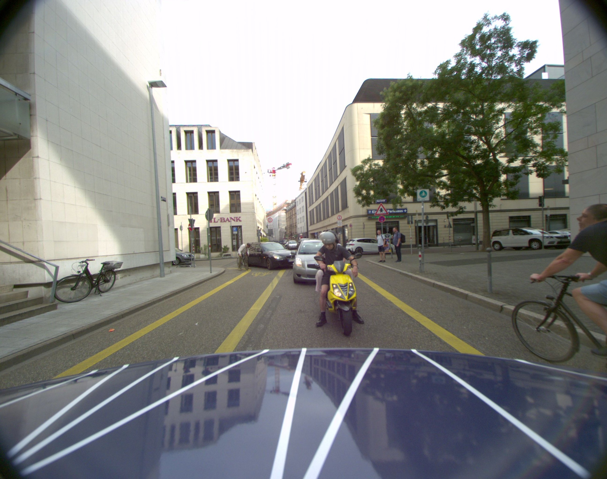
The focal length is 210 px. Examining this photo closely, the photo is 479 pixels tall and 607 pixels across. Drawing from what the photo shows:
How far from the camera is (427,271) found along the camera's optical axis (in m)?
8.68

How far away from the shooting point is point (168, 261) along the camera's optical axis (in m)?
10.4

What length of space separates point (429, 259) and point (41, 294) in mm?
15462

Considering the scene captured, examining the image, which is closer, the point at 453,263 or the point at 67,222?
the point at 67,222

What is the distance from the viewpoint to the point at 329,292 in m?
3.46

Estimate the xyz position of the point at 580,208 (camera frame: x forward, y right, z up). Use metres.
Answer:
(8.49, 10.97, 1.34)

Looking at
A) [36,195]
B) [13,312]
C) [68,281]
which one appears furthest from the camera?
[68,281]

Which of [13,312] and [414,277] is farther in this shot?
[414,277]

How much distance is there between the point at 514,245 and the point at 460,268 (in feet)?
36.1

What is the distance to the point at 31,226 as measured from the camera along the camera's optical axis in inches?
200

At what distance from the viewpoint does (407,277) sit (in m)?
8.12

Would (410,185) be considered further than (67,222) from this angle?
Yes

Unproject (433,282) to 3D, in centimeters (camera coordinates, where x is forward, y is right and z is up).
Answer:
(694, 421, -131)

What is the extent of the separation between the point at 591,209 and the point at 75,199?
1761 cm

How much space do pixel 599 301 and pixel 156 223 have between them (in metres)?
11.9

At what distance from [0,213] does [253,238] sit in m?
19.9

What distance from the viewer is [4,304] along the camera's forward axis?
14.9 ft

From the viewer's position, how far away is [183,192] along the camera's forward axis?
2420cm

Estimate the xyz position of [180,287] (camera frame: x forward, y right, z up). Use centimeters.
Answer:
(808, -471, -173)

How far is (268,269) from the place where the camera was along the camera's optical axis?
1126cm

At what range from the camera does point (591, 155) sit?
319 inches

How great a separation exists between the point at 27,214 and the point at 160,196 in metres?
5.20

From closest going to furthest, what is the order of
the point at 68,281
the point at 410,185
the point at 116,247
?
the point at 68,281 → the point at 116,247 → the point at 410,185
